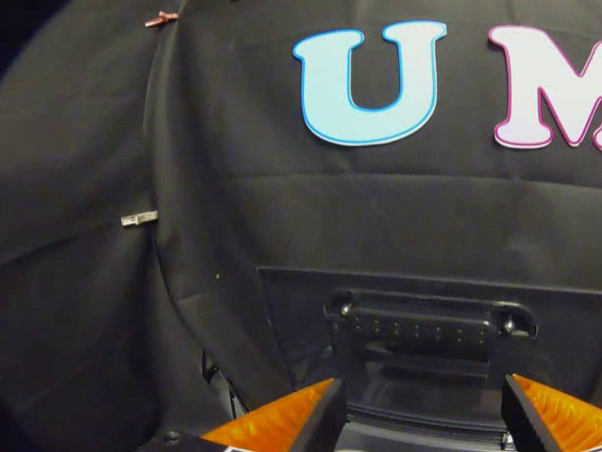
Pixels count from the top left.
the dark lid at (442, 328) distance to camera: 246 millimetres.
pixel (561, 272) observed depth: 483 millimetres.
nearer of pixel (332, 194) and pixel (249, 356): Pixel (332, 194).
